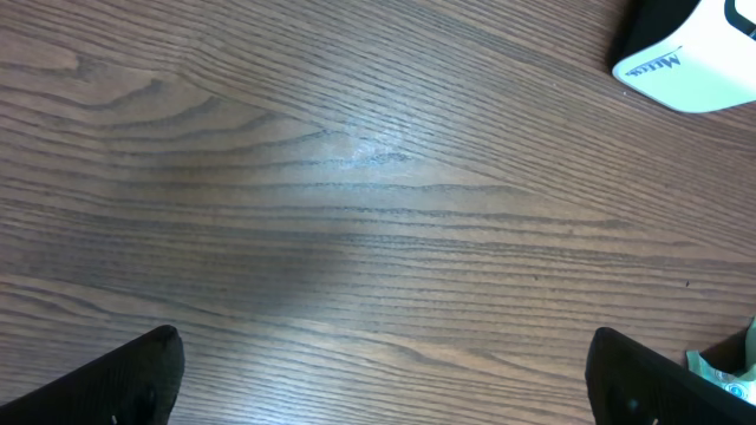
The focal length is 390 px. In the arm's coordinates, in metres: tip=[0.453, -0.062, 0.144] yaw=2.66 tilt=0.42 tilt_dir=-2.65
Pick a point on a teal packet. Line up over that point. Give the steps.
Teal packet: pixel (738, 384)
Spot straight below the gripper: (318, 240)
Error right in the picture ≈ 0.341 m
Error up in the picture ≈ -0.129 m
Picture right, in the arm's axes = (cos(yaw), sin(yaw)) = (cos(2.66), sin(2.66)) = (-0.886, 0.463)
Picture up, in the arm's axes = (-sin(yaw), cos(yaw)) = (-0.463, -0.886)
Move = error right × picture right + error up × picture up = 0.341 × (-0.886, 0.463) + (-0.129) × (-0.463, -0.886) = (-0.242, 0.272) m
Goal = tip + move = (0.453, -0.062) + (-0.242, 0.272) = (0.211, 0.210) m
Length of the move = √((-0.242)² + 0.272²) = 0.364 m
Lined up before moving (within 0.02 m)? 0.364 ≥ 0.02, so no
